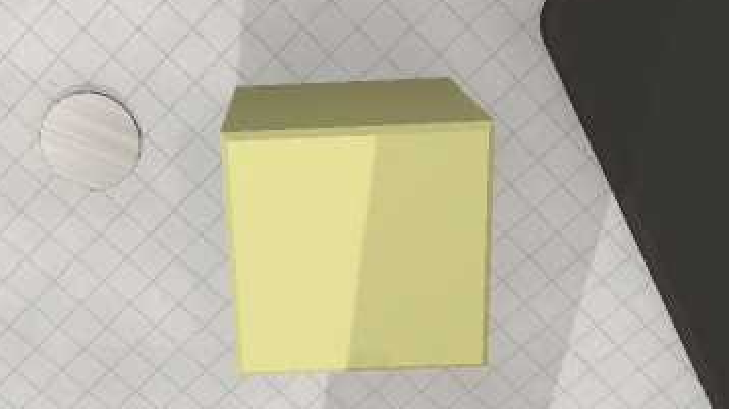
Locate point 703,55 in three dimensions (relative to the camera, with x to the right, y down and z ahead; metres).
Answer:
(0.076, -0.034, 0.200)

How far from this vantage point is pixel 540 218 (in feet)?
0.715

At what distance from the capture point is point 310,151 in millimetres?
155

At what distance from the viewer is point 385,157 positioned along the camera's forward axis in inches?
6.18

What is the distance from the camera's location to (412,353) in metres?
0.170

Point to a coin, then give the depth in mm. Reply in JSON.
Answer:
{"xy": [90, 141], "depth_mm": 200}

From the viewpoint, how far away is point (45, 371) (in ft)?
0.722

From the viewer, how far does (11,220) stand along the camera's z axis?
0.207 meters

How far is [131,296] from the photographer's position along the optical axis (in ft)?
0.707

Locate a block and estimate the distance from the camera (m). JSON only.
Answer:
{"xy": [359, 226], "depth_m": 0.161}

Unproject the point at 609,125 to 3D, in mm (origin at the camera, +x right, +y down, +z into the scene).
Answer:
(57, -18, 203)

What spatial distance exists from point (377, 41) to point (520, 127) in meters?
0.041

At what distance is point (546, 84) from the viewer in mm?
207
